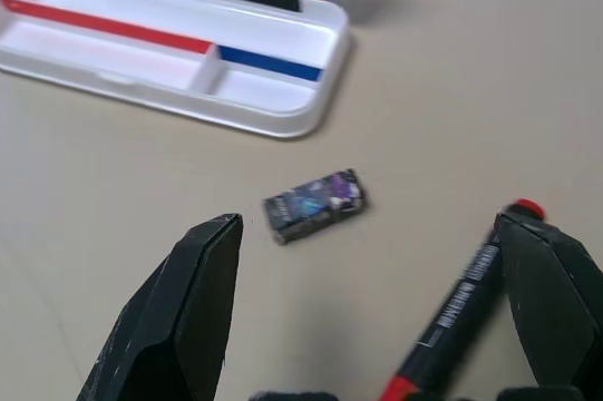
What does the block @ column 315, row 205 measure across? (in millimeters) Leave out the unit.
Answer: 21
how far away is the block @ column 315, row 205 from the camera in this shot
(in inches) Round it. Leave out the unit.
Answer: 7
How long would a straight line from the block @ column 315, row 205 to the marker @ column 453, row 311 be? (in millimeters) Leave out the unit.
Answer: 68
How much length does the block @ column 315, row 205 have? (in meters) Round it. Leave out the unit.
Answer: 0.04
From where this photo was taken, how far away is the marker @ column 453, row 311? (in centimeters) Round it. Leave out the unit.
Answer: 16
